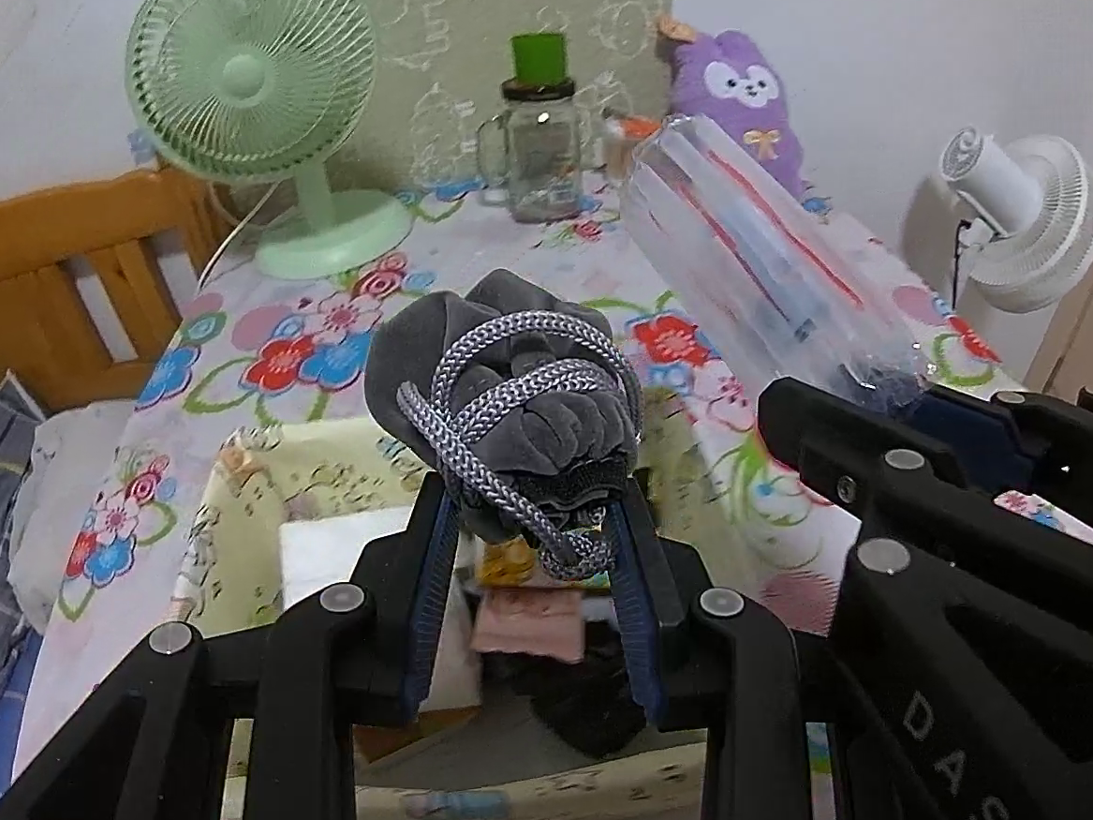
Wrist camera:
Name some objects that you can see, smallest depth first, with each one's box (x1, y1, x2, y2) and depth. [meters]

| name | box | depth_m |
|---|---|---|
| pink packet | [471, 587, 584, 663] | 0.200 |
| white cloth | [279, 506, 481, 711] | 0.212 |
| white cloth | [7, 400, 133, 634] | 0.474 |
| glass mason jar | [478, 80, 583, 223] | 0.534 |
| purple plush toy | [658, 17, 805, 201] | 0.562 |

